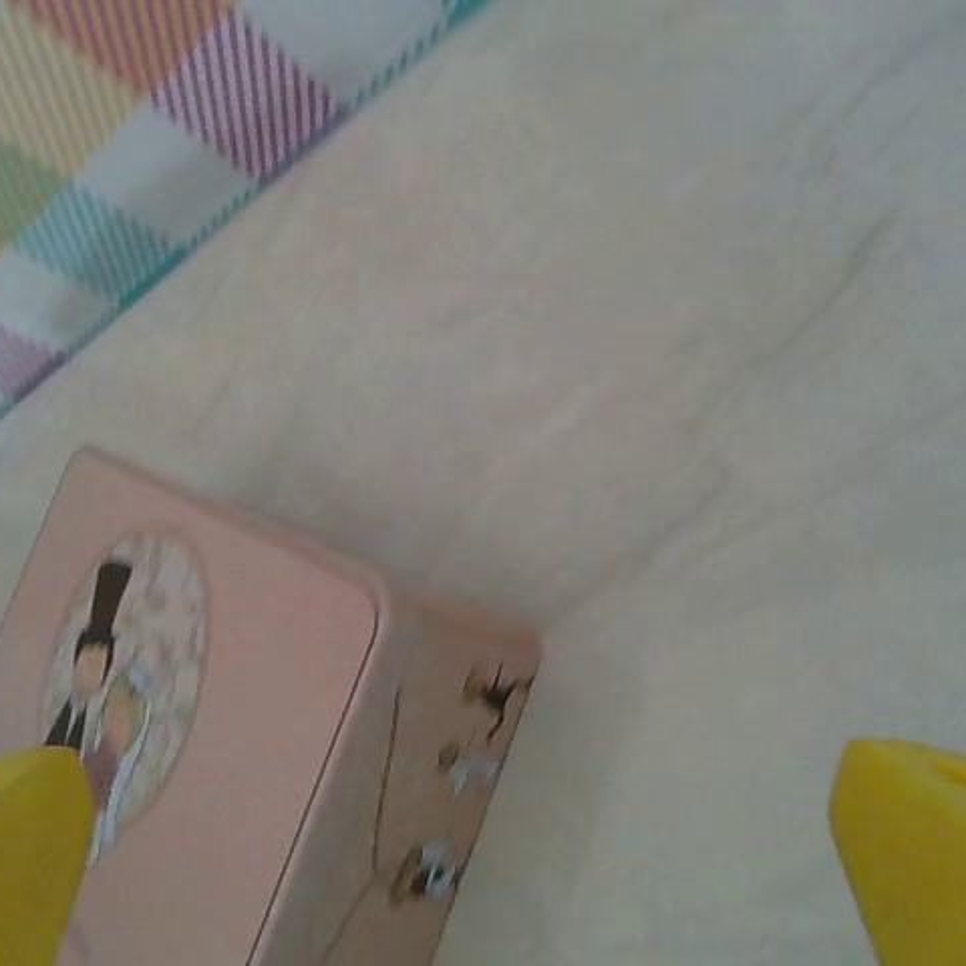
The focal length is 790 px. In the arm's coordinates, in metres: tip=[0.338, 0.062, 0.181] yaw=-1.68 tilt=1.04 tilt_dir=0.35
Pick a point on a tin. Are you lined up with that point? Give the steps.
Tin: at (194, 705)
Going straight down, the gripper lands at: (831, 812)
Gap right in the image ≈ -0.176 m
Gap up in the image ≈ 0.037 m
Image right, in the arm's axes = (cos(yaw), sin(yaw)) = (cos(-1.68), sin(-1.68)) = (-0.109, -0.994)
Image up, in the arm's axes = (-sin(yaw), cos(yaw)) = (0.994, -0.109)
Move = gap right × image right + gap up × image up = -0.176 × (-0.109, -0.994) + 0.037 × (0.994, -0.109) = (0.056, 0.171) m
Goal = tip + move = (0.338, 0.062) + (0.056, 0.171) = (0.394, 0.233) m
Distance to move = √(0.056² + 0.171²) = 0.180 m
Lined up (within 0.02 m)? 0.180 ≥ 0.02, so no
